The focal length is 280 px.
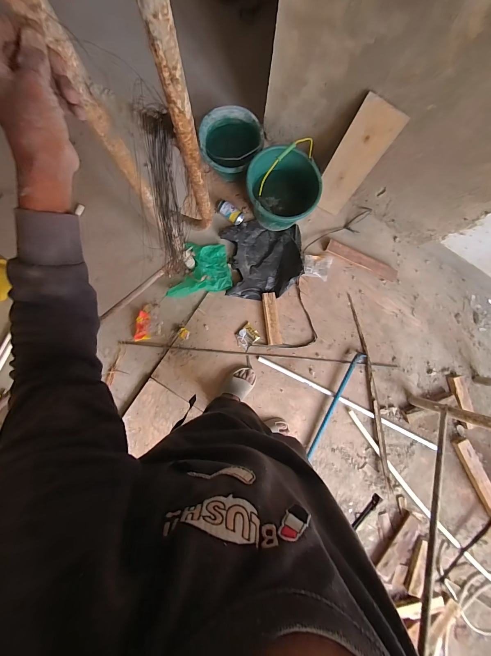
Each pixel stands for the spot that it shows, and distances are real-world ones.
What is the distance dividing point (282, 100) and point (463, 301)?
1156 mm

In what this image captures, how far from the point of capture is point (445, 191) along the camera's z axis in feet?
3.334

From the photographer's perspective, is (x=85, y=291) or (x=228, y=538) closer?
(x=228, y=538)

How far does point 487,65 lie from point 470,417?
97.2cm

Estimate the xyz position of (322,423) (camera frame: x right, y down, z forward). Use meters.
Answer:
(0.347, 0.426, 1.278)

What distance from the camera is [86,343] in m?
0.349

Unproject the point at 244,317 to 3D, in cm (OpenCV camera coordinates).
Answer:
(-0.5, -4.9, 128.3)

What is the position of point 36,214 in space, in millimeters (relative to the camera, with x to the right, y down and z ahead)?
(-201, -109, 273)

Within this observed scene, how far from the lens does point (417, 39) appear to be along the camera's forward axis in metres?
0.691

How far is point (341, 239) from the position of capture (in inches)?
52.93

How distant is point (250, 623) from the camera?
14.9 centimetres

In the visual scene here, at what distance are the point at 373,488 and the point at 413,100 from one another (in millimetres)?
1435

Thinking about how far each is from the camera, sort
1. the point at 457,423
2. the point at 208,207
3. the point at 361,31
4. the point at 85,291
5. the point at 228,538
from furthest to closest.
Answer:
1. the point at 457,423
2. the point at 361,31
3. the point at 208,207
4. the point at 85,291
5. the point at 228,538

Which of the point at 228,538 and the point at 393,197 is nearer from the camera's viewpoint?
the point at 228,538

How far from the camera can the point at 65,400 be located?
0.249m

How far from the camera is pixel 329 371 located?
4.220 feet

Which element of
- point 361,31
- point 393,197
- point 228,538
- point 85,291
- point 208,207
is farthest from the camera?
point 393,197

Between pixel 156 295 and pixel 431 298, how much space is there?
125.5cm

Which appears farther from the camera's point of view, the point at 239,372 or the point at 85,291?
the point at 239,372

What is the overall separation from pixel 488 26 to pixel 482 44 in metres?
0.034

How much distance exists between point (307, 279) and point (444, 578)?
1.431 meters

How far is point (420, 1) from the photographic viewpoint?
2.084 feet

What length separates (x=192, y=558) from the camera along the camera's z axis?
16.6 cm
